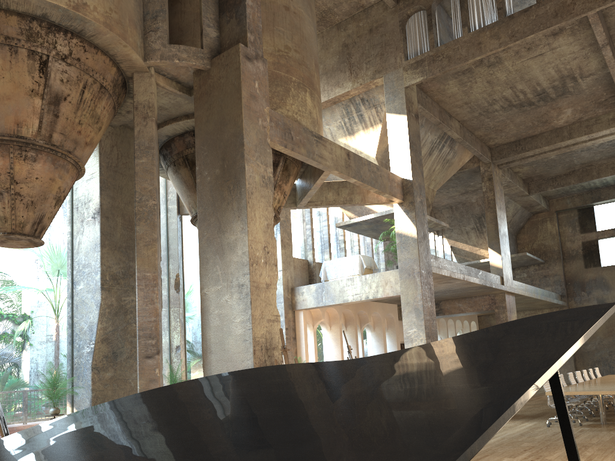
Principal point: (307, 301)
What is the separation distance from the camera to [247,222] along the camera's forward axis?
7.68 m

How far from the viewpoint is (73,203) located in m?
10.4

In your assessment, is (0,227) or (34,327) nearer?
(0,227)

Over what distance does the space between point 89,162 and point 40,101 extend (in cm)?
280

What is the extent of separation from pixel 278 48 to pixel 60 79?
4.68 metres

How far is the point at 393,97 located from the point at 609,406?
408 inches

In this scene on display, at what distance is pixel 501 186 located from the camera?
2049 cm

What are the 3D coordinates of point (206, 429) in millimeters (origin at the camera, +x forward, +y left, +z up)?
(862, 165, -209)

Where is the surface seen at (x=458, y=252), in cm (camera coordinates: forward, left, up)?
(2712, -776, 254)

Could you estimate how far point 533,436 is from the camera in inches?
390

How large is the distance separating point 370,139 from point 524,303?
12.1 meters

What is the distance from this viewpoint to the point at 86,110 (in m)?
7.93

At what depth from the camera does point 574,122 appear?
18.1 m

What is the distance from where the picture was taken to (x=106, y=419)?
3.70ft

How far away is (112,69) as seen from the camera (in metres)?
8.10

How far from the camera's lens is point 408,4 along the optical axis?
46.4 feet

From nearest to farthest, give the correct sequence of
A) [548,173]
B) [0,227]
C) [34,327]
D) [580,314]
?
[580,314] → [0,227] → [548,173] → [34,327]

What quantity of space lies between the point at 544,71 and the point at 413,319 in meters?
8.03

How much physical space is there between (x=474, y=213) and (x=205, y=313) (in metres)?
20.0

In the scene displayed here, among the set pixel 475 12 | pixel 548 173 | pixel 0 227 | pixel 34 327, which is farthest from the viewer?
pixel 34 327

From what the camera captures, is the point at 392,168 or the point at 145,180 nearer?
the point at 145,180

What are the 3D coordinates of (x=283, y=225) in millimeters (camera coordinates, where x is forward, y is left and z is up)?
(16606, 765, 2406)

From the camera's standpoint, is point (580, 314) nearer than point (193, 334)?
Yes
